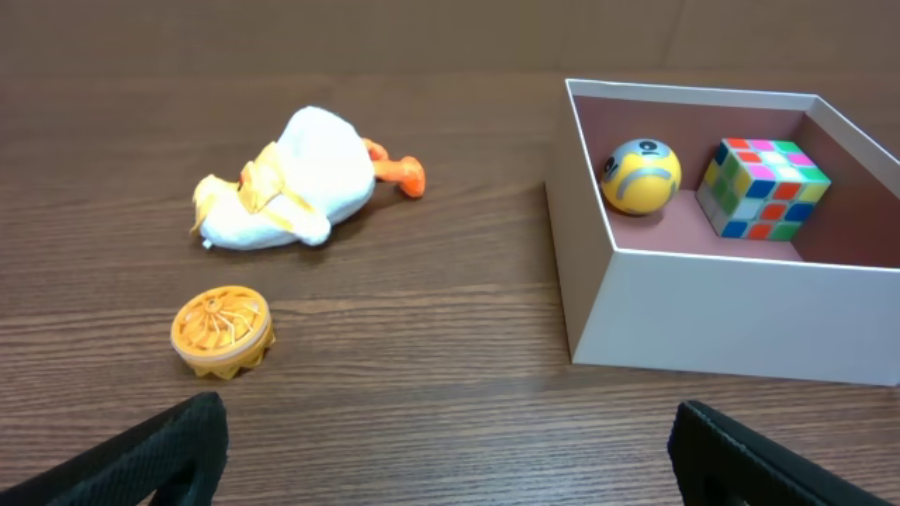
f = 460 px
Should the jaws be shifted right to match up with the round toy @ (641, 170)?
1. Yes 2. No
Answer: 1
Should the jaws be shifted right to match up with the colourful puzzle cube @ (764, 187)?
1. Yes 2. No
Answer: 1
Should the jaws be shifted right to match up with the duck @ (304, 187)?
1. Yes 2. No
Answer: 2
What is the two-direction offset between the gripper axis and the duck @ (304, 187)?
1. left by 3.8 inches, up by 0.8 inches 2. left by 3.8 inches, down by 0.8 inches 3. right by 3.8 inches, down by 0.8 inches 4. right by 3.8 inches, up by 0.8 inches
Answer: 2
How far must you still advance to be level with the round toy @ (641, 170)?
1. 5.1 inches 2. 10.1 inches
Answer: 2
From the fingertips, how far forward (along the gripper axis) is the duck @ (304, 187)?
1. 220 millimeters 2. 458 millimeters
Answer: 1
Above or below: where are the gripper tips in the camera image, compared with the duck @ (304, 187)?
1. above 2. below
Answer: 2
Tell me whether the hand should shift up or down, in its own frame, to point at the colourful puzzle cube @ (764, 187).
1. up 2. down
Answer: 2
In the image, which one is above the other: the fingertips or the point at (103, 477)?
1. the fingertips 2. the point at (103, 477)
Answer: 1
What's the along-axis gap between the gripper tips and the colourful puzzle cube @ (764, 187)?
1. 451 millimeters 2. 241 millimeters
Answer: 2
